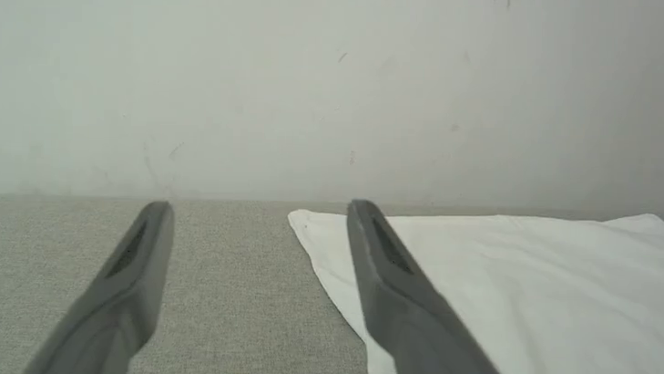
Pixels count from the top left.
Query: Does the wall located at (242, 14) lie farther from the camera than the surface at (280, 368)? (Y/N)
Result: Y.
